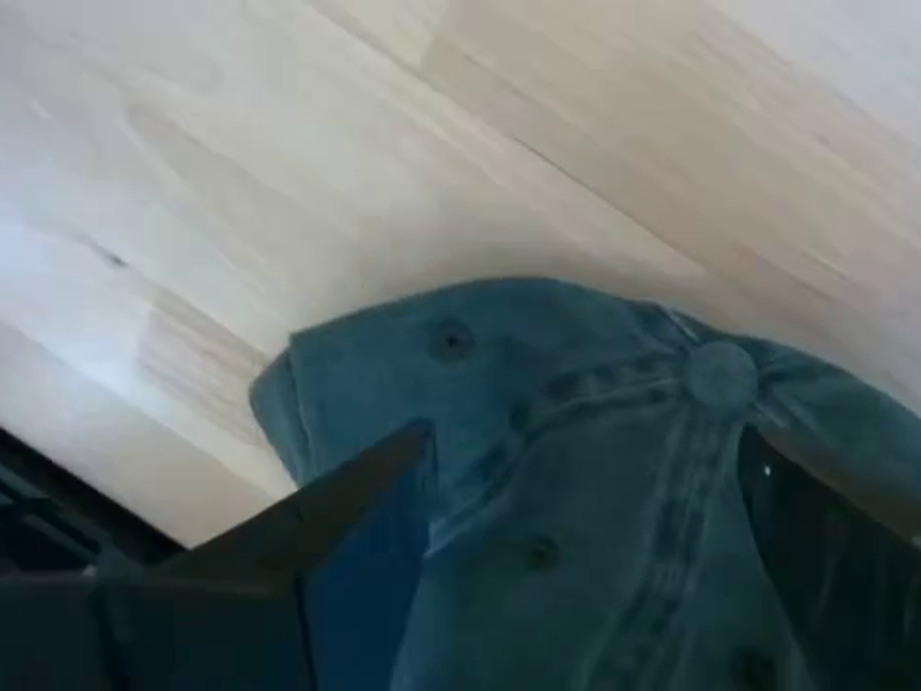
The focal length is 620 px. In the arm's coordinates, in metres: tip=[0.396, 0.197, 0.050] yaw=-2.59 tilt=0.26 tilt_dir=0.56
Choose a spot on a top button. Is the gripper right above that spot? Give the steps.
Top button: pixel (720, 382)
Spot straight below the gripper: (629, 367)
Offset right in the picture ≈ 0.020 m
Offset up in the picture ≈ -0.003 m
Picture right, in the arm's axes = (cos(yaw), sin(yaw)) = (cos(-2.59), sin(-2.59)) = (-0.852, -0.524)
Picture up, in the arm's axes = (-sin(yaw), cos(yaw)) = (0.524, -0.852)
Move = offset right × picture right + offset up × picture up = 0.020 × (-0.852, -0.524) + (-0.003) × (0.524, -0.852) = (-0.019, -0.008) m
New position = tip + move = (0.396, 0.197) + (-0.019, -0.008) = (0.377, 0.189) m
Distance to move = √((-0.019)² + (-0.008)²) = 0.021 m
Lined up (within 0.02 m)? 0.021 ≥ 0.02, so no
